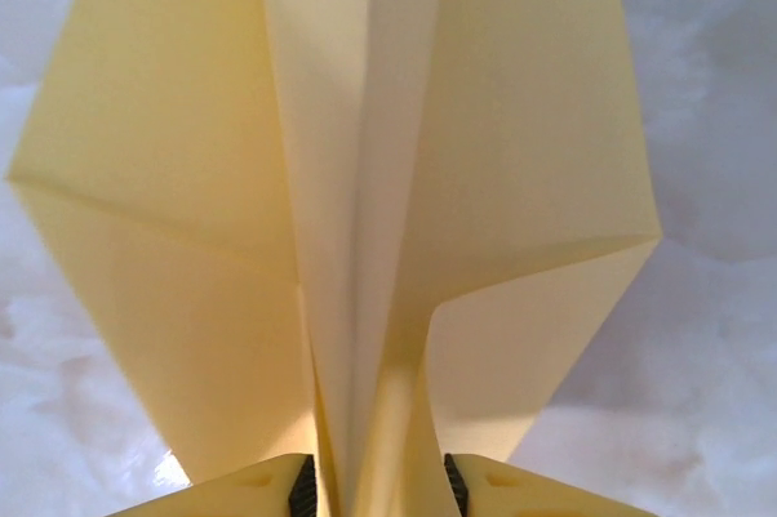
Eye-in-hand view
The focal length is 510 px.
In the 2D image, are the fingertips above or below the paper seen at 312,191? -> The fingertips appear below the paper seen at 312,191 in the 2D image.
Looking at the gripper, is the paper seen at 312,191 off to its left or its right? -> Left!
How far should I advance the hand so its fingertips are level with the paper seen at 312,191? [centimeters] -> Looks like 3.1 centimetres.
